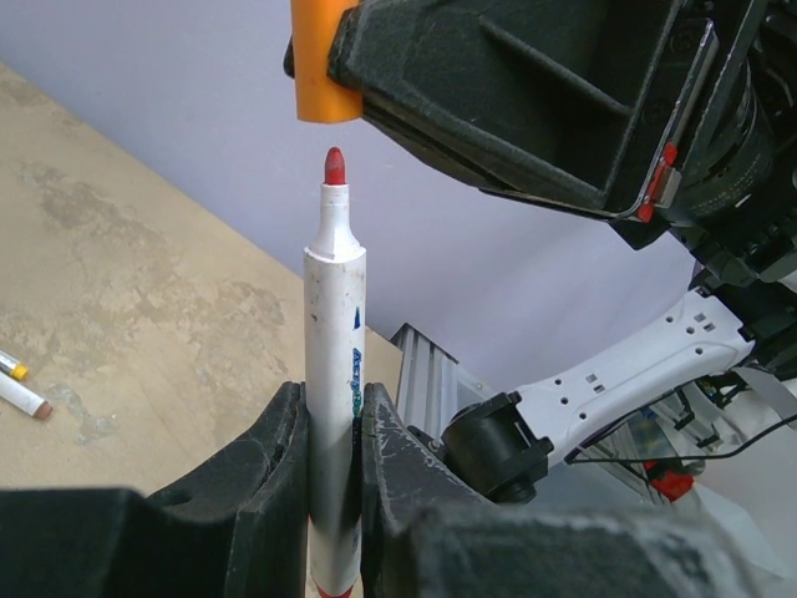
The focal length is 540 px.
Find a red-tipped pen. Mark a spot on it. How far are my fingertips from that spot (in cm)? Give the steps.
Where the fingertips would meet: at (340, 391), depth: about 14.8 cm
Red-tipped pen: at (334, 324), depth: about 10.7 cm
Ahead = object depth - fingertip depth = 10.7 - 14.8 = -4.1 cm
Right of the fingertips: about 0.1 cm
Down from the fingertips: about -2.0 cm
Total distance = sqrt(ahead^2 + right^2 + down^2) = sqrt((-4.1)^2 + 0.1^2 + (-2.0)^2) = 4.6 cm
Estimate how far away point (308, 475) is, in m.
0.114
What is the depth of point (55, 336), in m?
0.417
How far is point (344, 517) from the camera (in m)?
0.122
